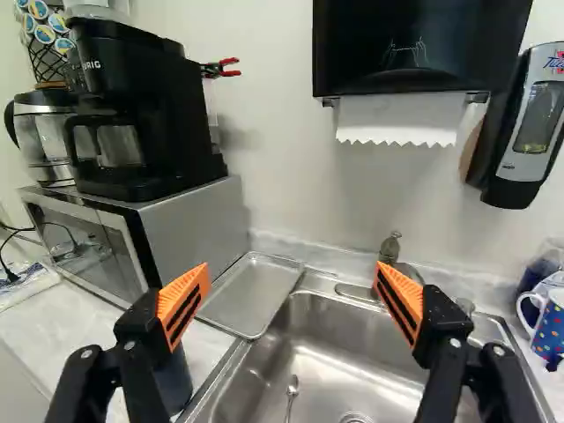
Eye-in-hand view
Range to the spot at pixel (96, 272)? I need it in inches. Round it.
About 21 inches
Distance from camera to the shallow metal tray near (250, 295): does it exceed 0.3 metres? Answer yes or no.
Yes
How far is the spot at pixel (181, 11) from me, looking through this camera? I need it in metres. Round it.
About 0.62 metres
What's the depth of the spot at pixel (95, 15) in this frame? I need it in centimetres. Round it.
About 41 centimetres
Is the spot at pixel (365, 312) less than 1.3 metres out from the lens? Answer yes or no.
Yes
